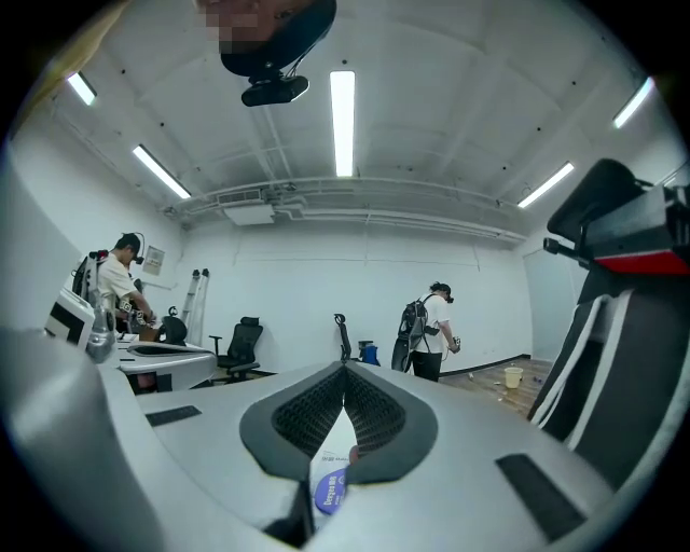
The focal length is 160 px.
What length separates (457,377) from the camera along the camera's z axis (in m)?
2.246

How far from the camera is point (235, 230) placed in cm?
287.9

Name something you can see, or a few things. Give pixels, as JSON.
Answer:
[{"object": "purple label", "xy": [330, 491]}]

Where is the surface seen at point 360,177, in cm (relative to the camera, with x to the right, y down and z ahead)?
(18.5, -139.8, 197.9)

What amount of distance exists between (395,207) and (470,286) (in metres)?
2.184

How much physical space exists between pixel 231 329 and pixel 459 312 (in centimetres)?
417.4

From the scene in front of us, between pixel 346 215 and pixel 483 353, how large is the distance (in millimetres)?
3692

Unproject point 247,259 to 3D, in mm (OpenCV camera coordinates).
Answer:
(-1862, -393, 2743)

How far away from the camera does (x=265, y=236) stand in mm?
2869

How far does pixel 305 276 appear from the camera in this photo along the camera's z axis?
2.724 meters

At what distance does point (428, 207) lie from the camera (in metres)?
2.981

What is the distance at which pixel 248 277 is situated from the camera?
2.664 m

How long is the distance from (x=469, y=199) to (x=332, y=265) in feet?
10.026

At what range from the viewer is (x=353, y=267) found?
2801 millimetres

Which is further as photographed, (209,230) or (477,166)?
(209,230)

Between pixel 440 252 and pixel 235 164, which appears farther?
pixel 440 252

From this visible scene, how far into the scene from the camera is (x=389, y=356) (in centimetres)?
248.8
